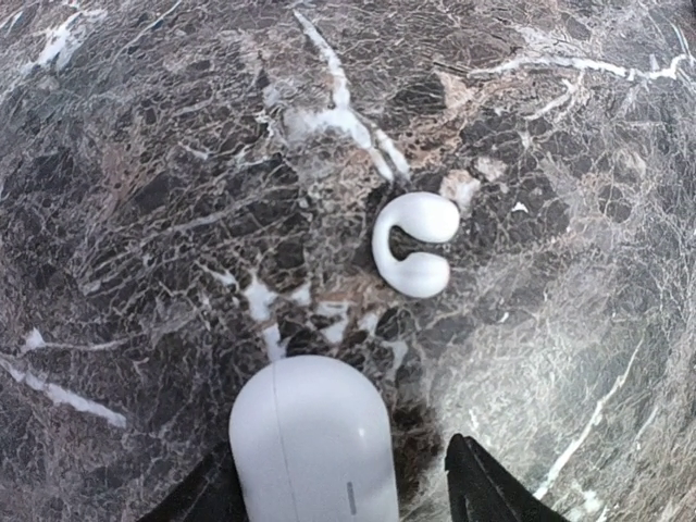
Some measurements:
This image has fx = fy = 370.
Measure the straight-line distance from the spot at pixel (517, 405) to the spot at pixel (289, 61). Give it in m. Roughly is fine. approx. 0.13 m
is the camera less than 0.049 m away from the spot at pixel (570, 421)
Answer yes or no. no
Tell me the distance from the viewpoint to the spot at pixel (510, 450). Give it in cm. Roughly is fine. approx. 10 cm
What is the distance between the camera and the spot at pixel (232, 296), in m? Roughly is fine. approx. 0.10 m
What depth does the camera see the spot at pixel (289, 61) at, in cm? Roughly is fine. approx. 11 cm
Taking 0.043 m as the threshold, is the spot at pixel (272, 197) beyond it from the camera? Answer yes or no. yes
